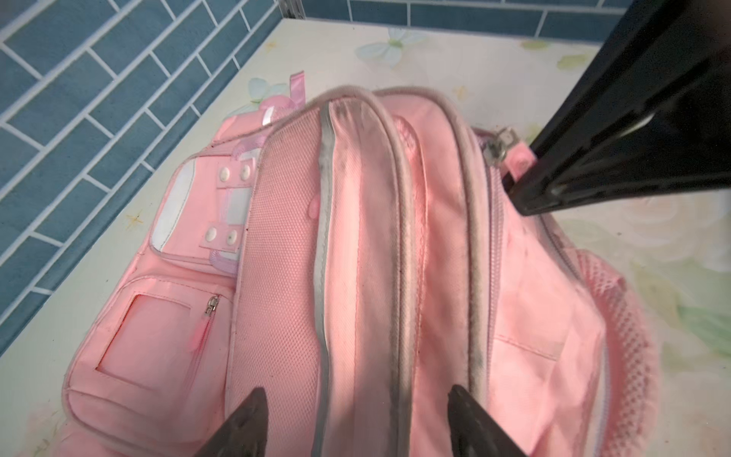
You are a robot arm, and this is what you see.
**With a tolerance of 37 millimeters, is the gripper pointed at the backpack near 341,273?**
Yes

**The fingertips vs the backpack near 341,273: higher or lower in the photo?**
Lower

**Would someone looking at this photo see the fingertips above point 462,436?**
Yes

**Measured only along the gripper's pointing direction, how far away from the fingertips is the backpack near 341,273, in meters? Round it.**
0.04 meters

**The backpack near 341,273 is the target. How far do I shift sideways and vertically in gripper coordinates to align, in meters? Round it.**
Left by 0.01 meters; up by 0.02 meters

